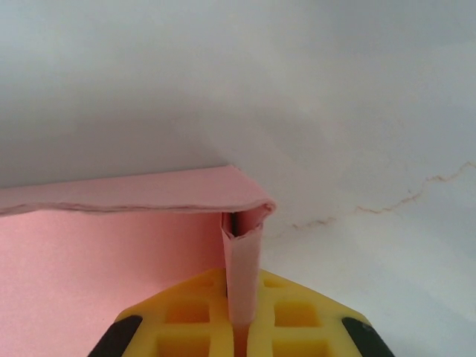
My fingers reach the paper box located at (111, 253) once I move four centimetres to the left, one centimetre up and zero centimetres back.
